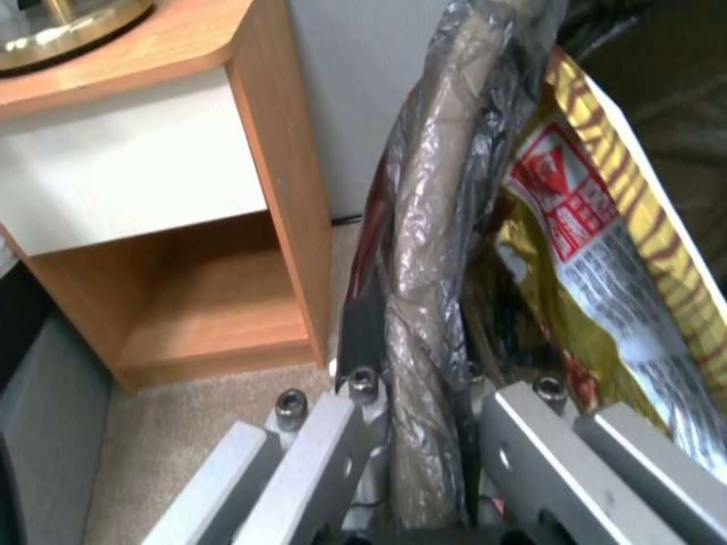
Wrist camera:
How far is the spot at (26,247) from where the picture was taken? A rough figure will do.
50 cm

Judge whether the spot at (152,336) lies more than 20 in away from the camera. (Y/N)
Y

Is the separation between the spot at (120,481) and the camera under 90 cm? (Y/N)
Y

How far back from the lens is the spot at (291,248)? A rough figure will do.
53 cm

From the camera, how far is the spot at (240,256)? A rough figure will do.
80 cm

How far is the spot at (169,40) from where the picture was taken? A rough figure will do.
41 cm

